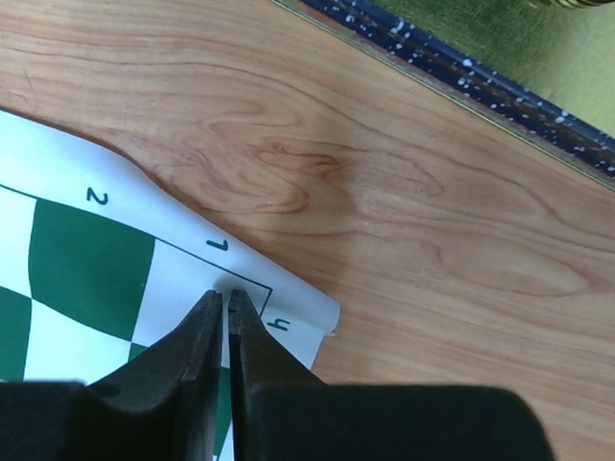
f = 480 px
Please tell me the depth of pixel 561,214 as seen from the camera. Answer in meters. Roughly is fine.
Somewhere near 0.14 meters.

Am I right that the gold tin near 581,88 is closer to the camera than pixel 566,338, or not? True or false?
True.

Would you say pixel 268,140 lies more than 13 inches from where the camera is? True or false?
False.

